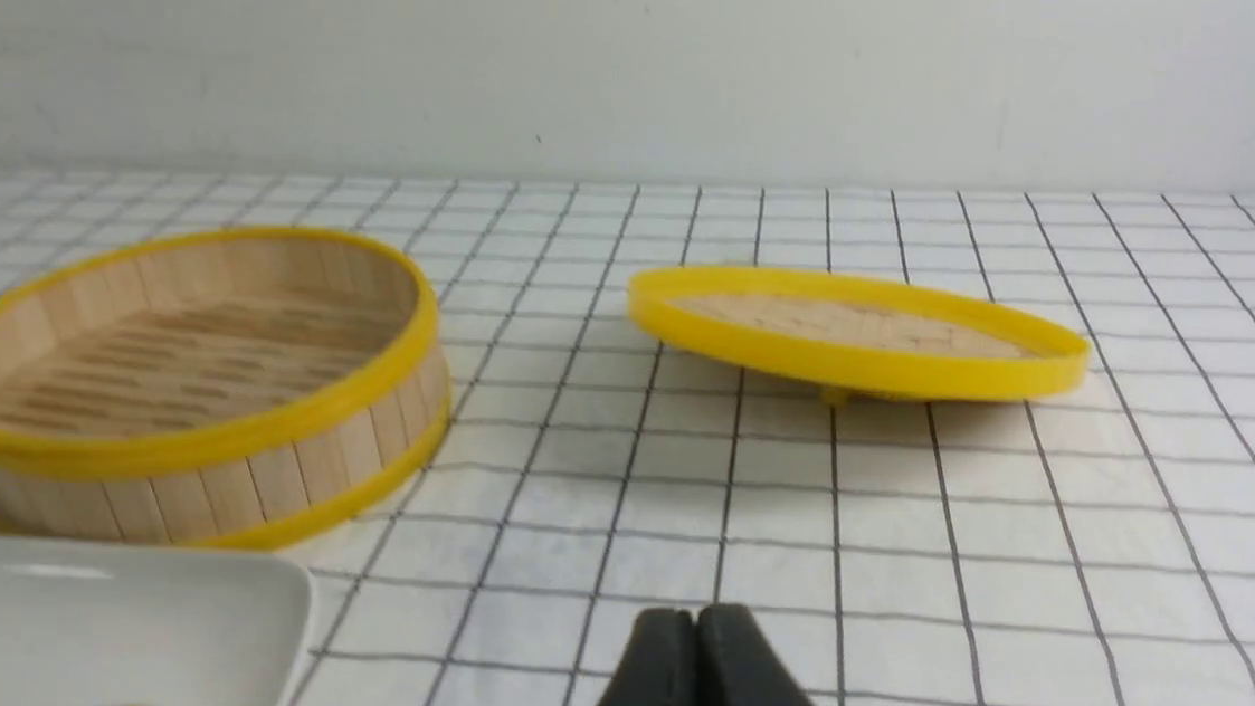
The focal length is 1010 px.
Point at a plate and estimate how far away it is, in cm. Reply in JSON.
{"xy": [910, 327], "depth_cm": 55.9}
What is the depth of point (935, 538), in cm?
43.1
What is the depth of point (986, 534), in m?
0.43
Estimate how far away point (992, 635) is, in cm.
38.5
